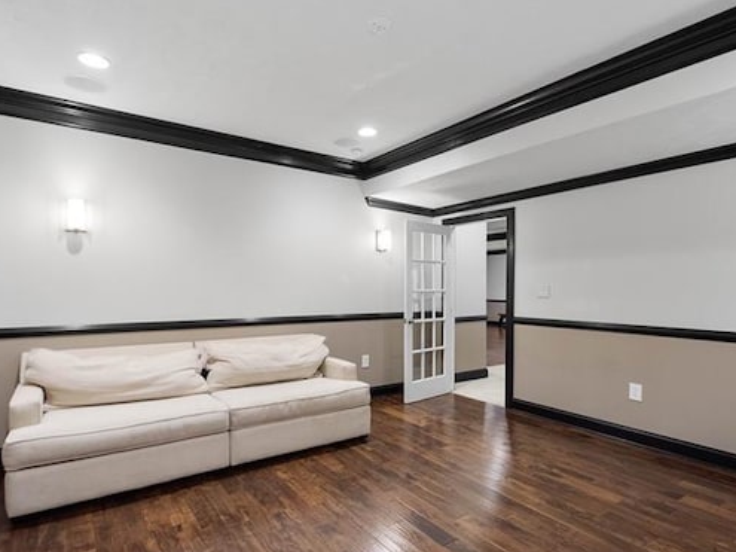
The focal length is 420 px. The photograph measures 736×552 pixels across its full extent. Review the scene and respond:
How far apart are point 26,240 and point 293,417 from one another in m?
2.29

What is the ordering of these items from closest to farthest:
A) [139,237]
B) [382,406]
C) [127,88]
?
1. [127,88]
2. [139,237]
3. [382,406]

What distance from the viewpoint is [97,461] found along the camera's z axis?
233 cm

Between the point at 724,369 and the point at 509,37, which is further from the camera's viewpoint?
the point at 724,369

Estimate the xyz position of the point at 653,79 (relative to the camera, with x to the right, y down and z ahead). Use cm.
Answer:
(155, -108, 241)

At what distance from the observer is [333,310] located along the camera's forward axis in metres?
4.46

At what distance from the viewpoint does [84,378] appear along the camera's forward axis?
2.66 meters

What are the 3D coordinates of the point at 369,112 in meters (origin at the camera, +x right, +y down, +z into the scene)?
(0.00, -1.25, 3.20)

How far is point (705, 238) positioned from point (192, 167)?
4.05 metres

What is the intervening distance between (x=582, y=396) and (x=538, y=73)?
111 inches

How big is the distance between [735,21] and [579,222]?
209cm

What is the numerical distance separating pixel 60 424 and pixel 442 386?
3756 mm

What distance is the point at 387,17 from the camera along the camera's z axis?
2.07 meters

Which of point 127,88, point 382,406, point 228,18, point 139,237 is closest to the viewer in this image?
point 228,18

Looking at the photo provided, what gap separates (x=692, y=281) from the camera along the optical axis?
3.36 m

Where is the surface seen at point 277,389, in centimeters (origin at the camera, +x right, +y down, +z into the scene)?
(-72, 88, 327)

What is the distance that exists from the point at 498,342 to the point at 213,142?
25.1 feet

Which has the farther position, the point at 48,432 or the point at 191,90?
the point at 191,90

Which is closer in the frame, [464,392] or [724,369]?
[724,369]

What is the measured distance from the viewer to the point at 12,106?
107 inches

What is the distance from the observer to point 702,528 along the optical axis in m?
2.38

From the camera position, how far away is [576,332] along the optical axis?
13.3ft

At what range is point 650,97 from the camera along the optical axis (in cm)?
244
